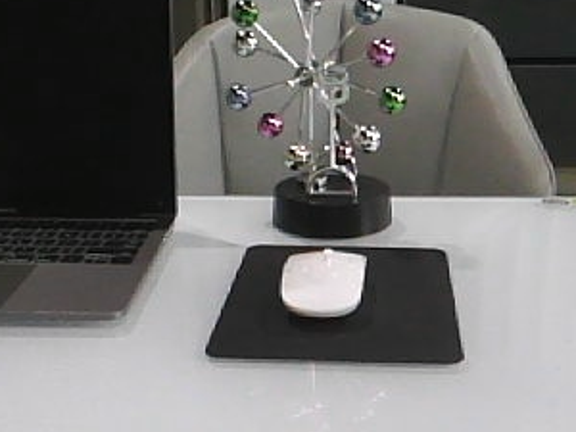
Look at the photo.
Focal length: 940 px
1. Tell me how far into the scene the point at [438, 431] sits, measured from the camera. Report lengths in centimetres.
It's roughly 50.0 centimetres from the lens.
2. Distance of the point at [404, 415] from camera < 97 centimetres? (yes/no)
Yes.
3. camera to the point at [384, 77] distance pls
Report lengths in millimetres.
Depth: 1040 millimetres.
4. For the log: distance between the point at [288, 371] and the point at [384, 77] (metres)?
0.543 metres or so.
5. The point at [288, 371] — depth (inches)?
Looks like 22.3 inches.
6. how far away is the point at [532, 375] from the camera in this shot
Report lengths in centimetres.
About 55.7 centimetres from the camera.
